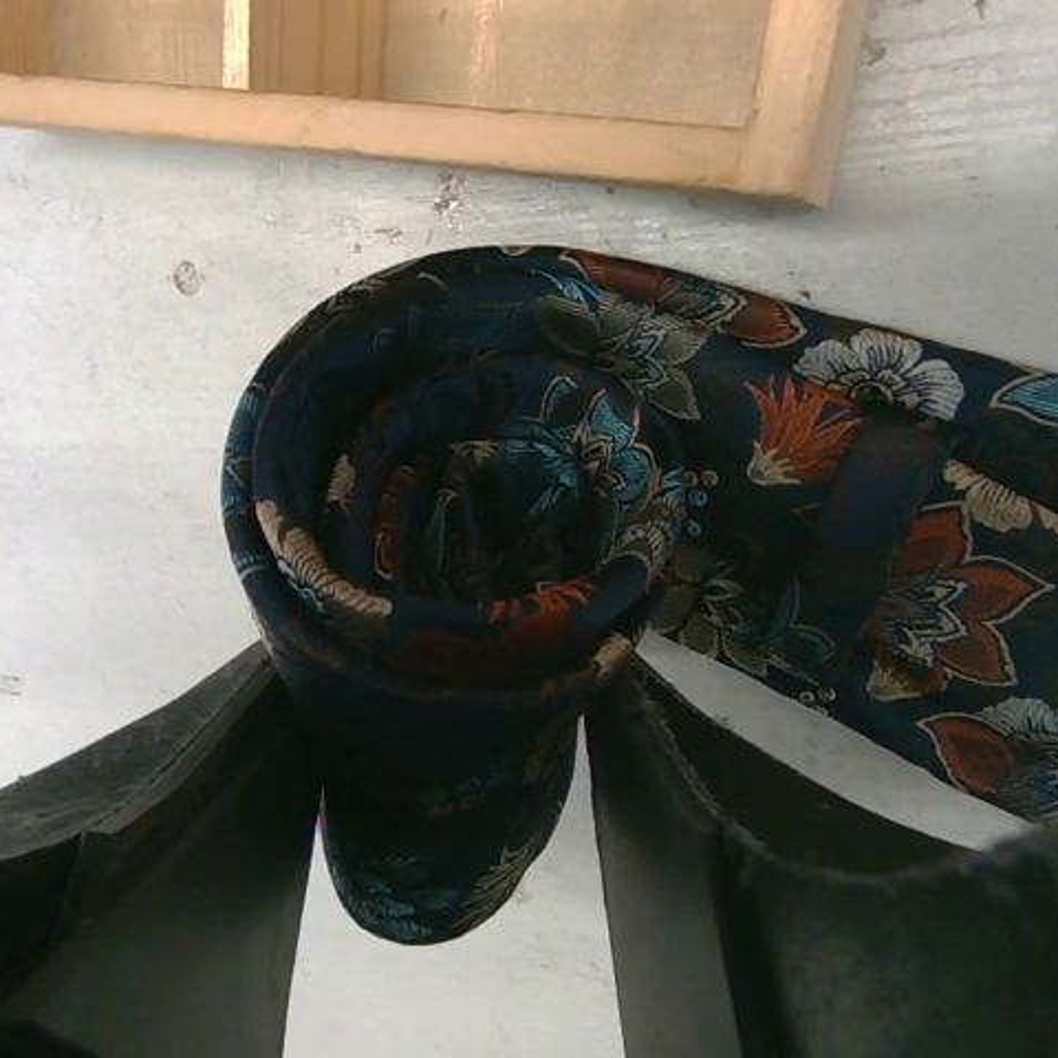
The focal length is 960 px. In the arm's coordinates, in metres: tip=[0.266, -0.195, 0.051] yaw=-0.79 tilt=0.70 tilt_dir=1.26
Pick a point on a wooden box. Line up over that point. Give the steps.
Wooden box: at (684, 93)
Spot straight below the gripper: (449, 649)
Gap right in the picture ≈ 0.025 m
Gap up in the picture ≈ 0.084 m
Picture right, in the arm's axes = (cos(yaw), sin(yaw)) = (cos(-0.79), sin(-0.79)) = (0.704, -0.710)
Picture up, in the arm's axes = (-sin(yaw), cos(yaw)) = (0.710, 0.704)
Move = gap right × picture right + gap up × picture up = 0.025 × (0.704, -0.710) + 0.084 × (0.710, 0.704) = (0.077, 0.041) m
Goal = tip + move = (0.266, -0.195) + (0.077, 0.041) = (0.343, -0.154) m
Distance to move = √(0.077² + 0.041²) = 0.087 m
Lined up before moving (within 0.02 m)? 0.087 ≥ 0.02, so no
